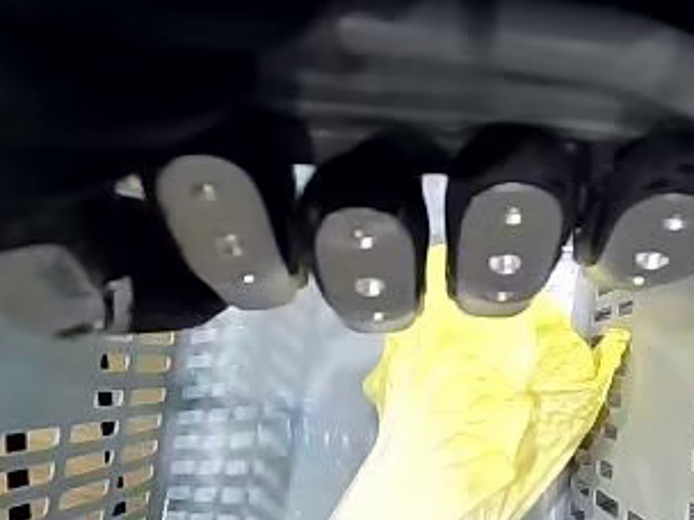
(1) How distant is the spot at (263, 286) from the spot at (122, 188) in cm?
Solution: 2.1
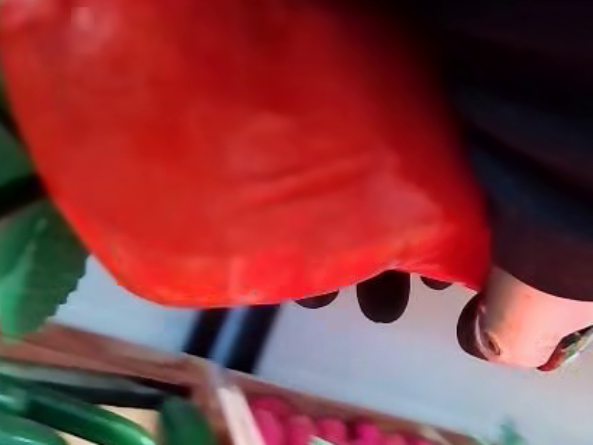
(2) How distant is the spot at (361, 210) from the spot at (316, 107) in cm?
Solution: 1.9
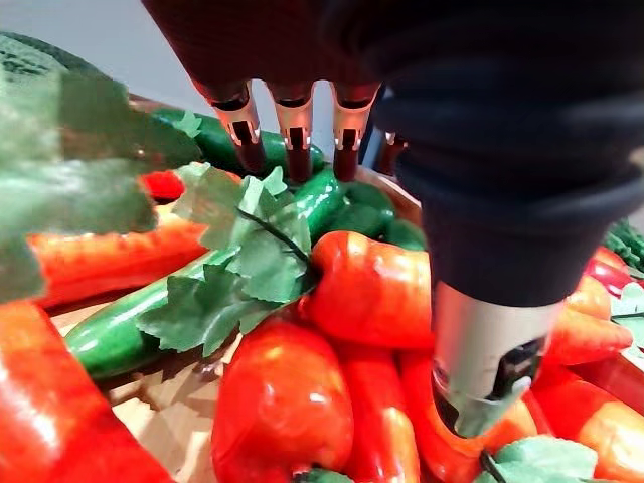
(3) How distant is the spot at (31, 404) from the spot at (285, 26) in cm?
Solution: 12.3
